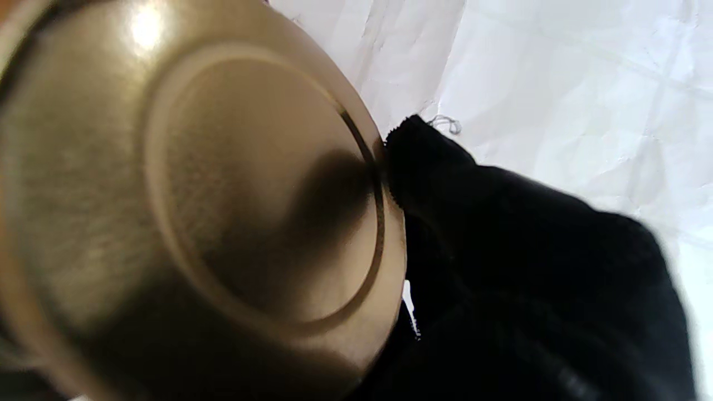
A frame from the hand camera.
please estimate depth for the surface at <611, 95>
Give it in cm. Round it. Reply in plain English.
It's 27 centimeters away.
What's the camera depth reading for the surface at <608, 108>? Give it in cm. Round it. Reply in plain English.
I'd say 27 centimeters.
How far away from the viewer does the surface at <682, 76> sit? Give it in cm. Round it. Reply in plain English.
27 centimeters.
